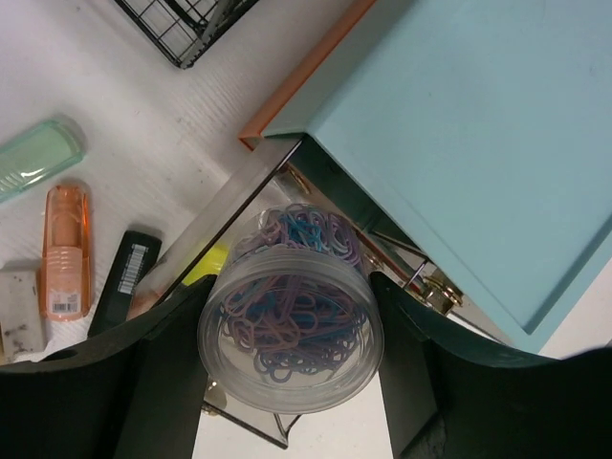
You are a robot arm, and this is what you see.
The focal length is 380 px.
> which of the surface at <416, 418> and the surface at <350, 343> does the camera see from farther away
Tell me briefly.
The surface at <350, 343>, it's more distant.
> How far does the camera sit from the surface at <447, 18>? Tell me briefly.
I'd say 133 mm.
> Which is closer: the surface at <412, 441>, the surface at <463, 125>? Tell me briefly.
It looks like the surface at <412, 441> is nearer.
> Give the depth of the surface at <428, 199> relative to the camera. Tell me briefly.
Roughly 148 mm from the viewpoint.
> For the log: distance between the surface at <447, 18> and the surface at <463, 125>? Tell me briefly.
My estimate is 39 mm.
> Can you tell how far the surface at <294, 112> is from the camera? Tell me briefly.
The depth is 155 mm.
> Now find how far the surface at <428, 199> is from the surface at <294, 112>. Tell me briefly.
Roughly 65 mm in a straight line.
